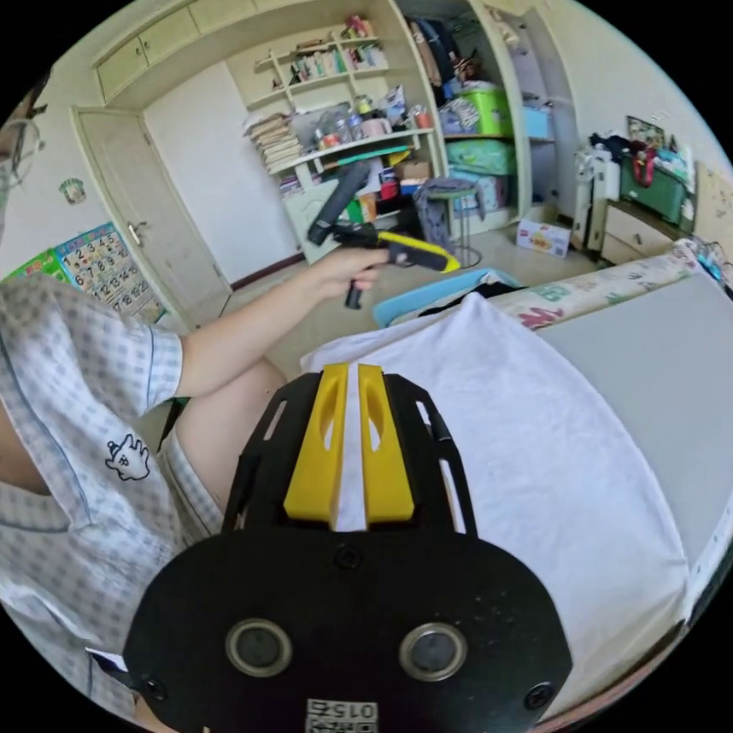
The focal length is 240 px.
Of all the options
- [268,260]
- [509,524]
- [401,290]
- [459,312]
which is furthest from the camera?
[268,260]

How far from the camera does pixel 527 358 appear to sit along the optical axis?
505 mm

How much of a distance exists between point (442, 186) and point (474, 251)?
0.872m

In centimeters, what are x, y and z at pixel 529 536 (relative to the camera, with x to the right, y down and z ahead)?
(27.4, 27.7, 28.5)

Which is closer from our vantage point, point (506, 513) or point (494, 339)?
point (506, 513)

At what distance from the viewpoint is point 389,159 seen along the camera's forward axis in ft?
7.704

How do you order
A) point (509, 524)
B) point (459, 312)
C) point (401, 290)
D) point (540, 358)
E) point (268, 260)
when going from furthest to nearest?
point (268, 260), point (401, 290), point (459, 312), point (540, 358), point (509, 524)

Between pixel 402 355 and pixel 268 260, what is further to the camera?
pixel 268 260

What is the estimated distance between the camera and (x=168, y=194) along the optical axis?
193.2 cm

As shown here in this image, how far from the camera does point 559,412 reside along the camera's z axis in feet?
1.325

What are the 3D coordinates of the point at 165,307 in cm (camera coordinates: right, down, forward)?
(-193.4, -59.1, 179.3)

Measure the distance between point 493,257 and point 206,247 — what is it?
3730 millimetres

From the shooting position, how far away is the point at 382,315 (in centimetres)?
149.6

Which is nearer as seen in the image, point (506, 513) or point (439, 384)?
point (506, 513)

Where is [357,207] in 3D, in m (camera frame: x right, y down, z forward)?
(-0.088, -1.914, 2.545)

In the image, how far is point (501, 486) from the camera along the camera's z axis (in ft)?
1.166

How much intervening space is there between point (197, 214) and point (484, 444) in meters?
3.965

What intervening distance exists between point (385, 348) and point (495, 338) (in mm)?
290

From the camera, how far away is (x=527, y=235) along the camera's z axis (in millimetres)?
2143

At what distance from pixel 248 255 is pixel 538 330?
148.11 inches

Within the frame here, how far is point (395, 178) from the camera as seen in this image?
99.08 inches

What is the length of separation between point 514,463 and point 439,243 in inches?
99.35

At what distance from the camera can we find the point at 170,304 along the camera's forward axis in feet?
5.949
